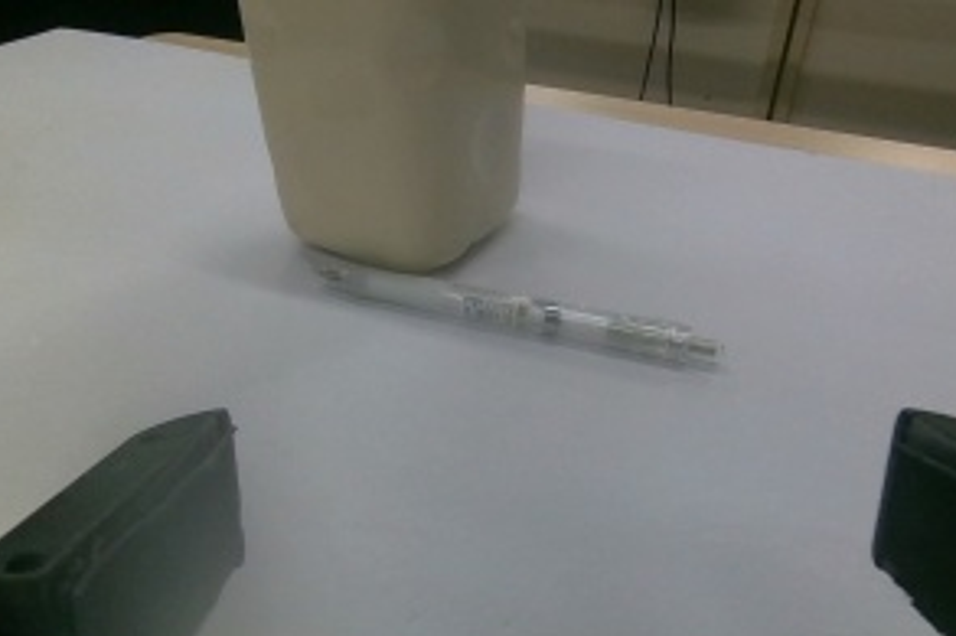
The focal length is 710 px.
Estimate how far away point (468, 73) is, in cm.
23.6
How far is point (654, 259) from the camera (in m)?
0.286
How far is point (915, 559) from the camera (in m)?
0.085
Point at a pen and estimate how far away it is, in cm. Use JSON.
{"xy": [647, 337], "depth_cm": 23.7}
